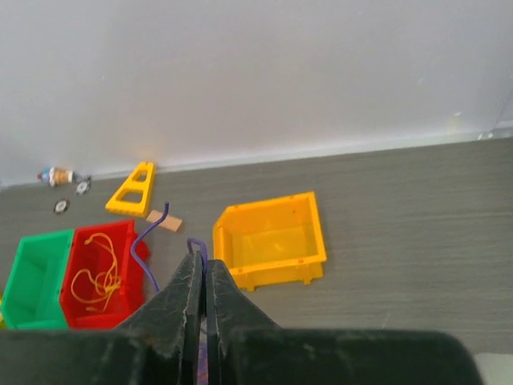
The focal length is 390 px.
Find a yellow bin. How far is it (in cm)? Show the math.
Position in the image: (269, 240)
Opposite edges: (260, 201), (275, 282)
Span in pixels = sqrt((275 - 260)**2 + (282 - 201)**2) = 82 px
Real span ~ 12.8 cm
Distance from the camera = focal length * real span / span in pixels = 390 * 12.8 / 82 = 60.9 cm
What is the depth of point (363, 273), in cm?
59.6
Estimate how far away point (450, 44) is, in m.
0.551
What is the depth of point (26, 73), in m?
0.693
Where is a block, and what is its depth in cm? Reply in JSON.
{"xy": [137, 184], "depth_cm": 82.6}
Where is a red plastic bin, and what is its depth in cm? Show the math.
Position in the image: (87, 316)
Opposite edges: (63, 283), (142, 270)
Span in pixels = sqrt((142 - 63)**2 + (283 - 270)**2) = 80 px
Real span ~ 13.4 cm
Distance from the camera = focal length * real span / span in pixels = 390 * 13.4 / 80 = 65.3 cm
